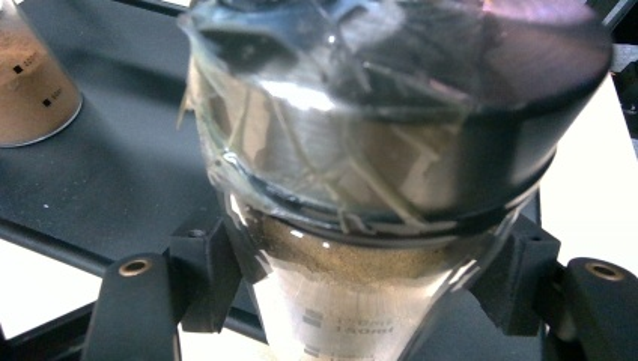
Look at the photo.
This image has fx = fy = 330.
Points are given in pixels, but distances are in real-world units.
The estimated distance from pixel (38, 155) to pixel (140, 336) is 246 mm.
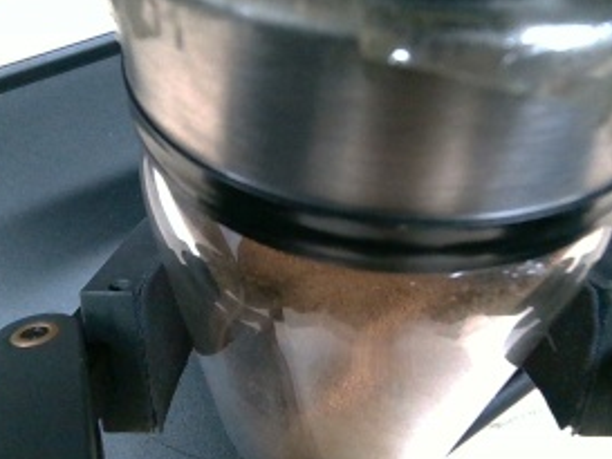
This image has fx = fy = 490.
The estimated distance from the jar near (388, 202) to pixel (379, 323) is 17 mm.
